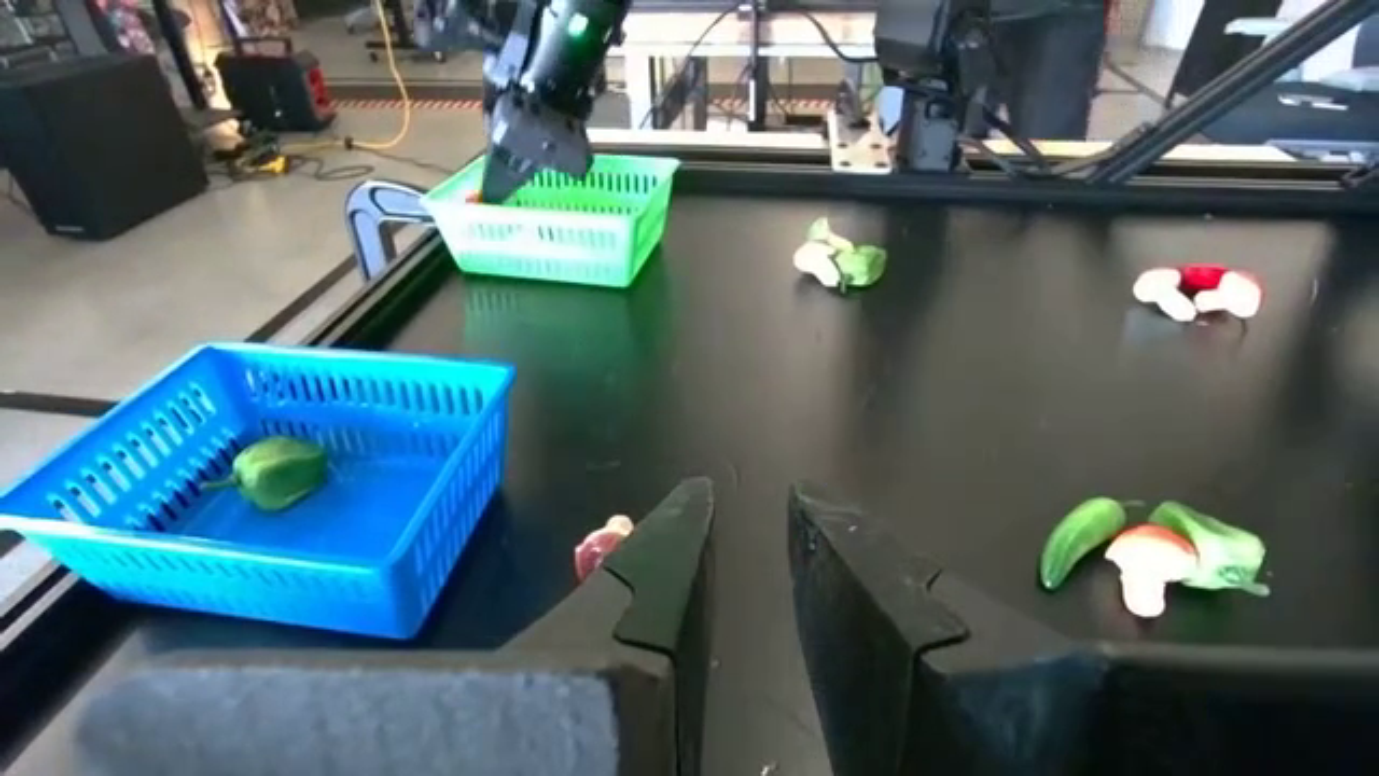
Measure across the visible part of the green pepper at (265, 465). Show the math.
Actual size ~ 2.9 cm
Edges: (265, 440), (265, 509)
Size in the image = 509 - 440 = 69 px
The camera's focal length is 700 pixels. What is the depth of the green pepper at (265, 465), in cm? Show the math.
Depth = focal length * actual size / size in the image = 700 * 2.9 / 69 = 29.4 cm
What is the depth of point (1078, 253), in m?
0.50
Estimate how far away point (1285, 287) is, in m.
0.46
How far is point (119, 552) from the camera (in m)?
0.23
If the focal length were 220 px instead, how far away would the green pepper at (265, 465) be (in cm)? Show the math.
Depth = focal length * actual size / size in the image = 220 * 2.9 / 69 = 9.2 cm
